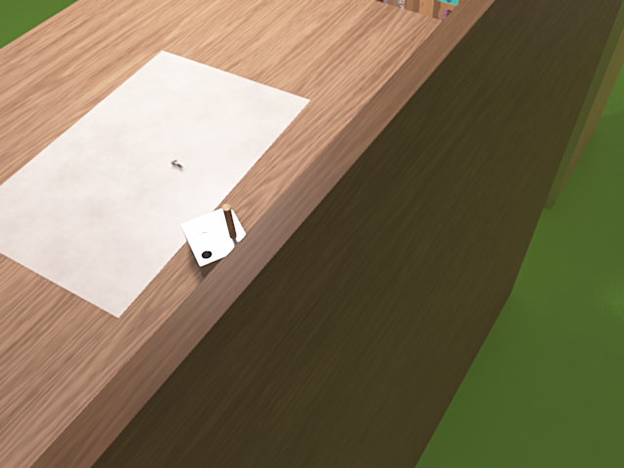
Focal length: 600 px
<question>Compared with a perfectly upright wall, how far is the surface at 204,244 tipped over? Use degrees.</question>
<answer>90</answer>
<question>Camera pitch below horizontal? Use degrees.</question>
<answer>51</answer>
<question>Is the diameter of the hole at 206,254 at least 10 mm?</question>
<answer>Yes</answer>
